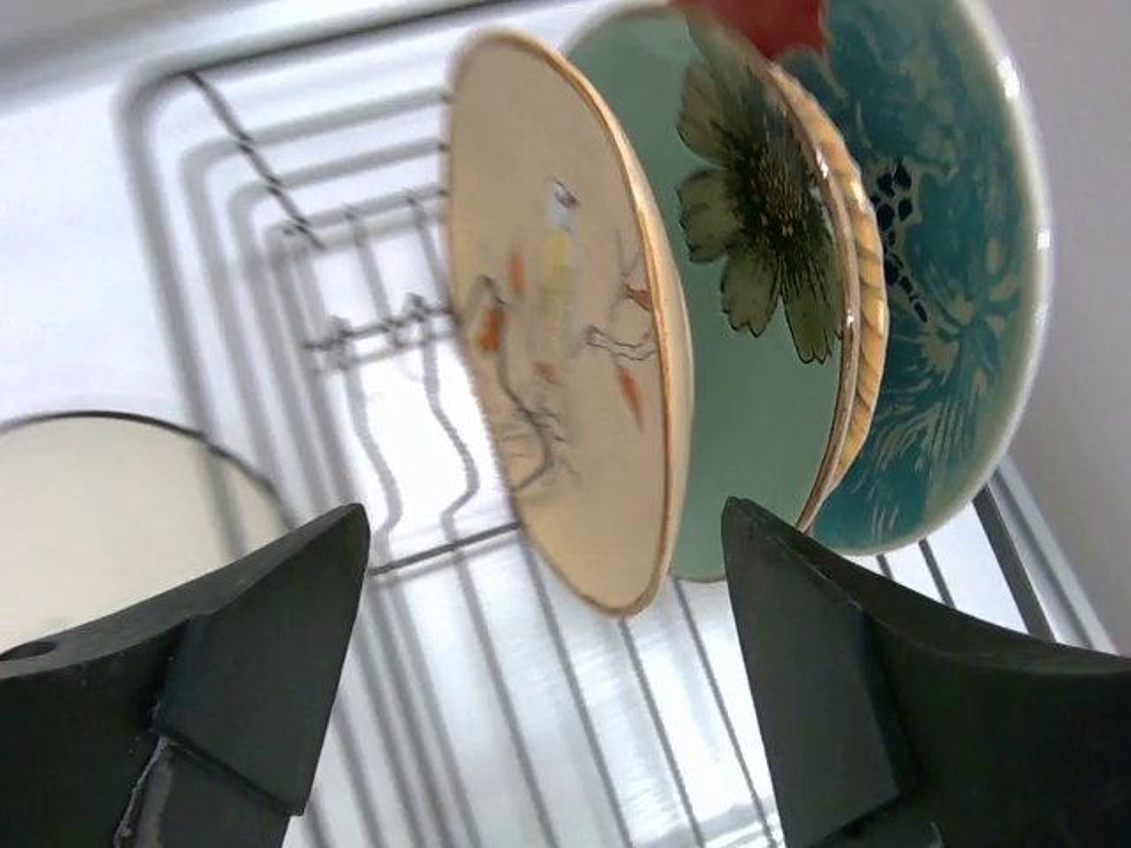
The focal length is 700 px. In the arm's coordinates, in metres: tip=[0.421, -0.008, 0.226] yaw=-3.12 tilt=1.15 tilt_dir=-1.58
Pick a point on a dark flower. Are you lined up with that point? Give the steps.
Dark flower: at (760, 265)
Going straight down, the gripper lands at: (530, 577)
Offset right in the picture ≈ 0.067 m
Offset up in the picture ≈ 0.083 m
Picture right, in the arm's axes = (cos(yaw), sin(yaw)) = (cos(-3.12), sin(-3.12)) = (-1.000, -0.022)
Picture up, in the arm's axes = (-sin(yaw), cos(yaw)) = (0.022, -1.000)
Move = offset right × picture right + offset up × picture up = 0.067 × (-1.000, -0.022) + 0.083 × (0.022, -1.000) = (-0.065, -0.084) m
Target = tip + move = (0.421, -0.008) + (-0.065, -0.084) = (0.356, -0.092) m
Length of the move = √((-0.065)² + (-0.084)²) = 0.106 m
Lined up (within 0.02 m)? 0.106 ≥ 0.02, so no
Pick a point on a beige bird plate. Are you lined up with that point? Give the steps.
Beige bird plate: at (557, 320)
Going straight down, the gripper lands at: (530, 577)
Offset right in the picture ≈ 0.007 m
Offset up in the picture ≈ 0.079 m
Picture right, in the arm's axes = (cos(yaw), sin(yaw)) = (cos(-3.12), sin(-3.12)) = (-1.000, -0.022)
Picture up, in the arm's axes = (-sin(yaw), cos(yaw)) = (0.022, -1.000)
Move = offset right × picture right + offset up × picture up = 0.007 × (-1.000, -0.022) + 0.079 × (0.022, -1.000) = (-0.005, -0.079) m
Target = tip + move = (0.421, -0.008) + (-0.005, -0.079) = (0.416, -0.087) m
Length of the move = √((-0.005)² + (-0.079)²) = 0.079 m
Lined up (within 0.02 m)? 0.079 ≥ 0.02, so no
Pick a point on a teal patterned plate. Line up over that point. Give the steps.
Teal patterned plate: at (937, 265)
Going straight down, the gripper lands at: (530, 577)
Offset right in the picture ≈ 0.110 m
Offset up in the picture ≈ 0.074 m
Picture right, in the arm's axes = (cos(yaw), sin(yaw)) = (cos(-3.12), sin(-3.12)) = (-1.000, -0.022)
Picture up, in the arm's axes = (-sin(yaw), cos(yaw)) = (0.022, -1.000)
Move = offset right × picture right + offset up × picture up = 0.110 × (-1.000, -0.022) + 0.074 × (0.022, -1.000) = (-0.108, -0.076) m
Target = tip + move = (0.421, -0.008) + (-0.108, -0.076) = (0.313, -0.084) m
Length of the move = √((-0.108)² + (-0.076)²) = 0.132 m
Lined up to begin with (within 0.02 m)? 0.132 ≥ 0.02, so no
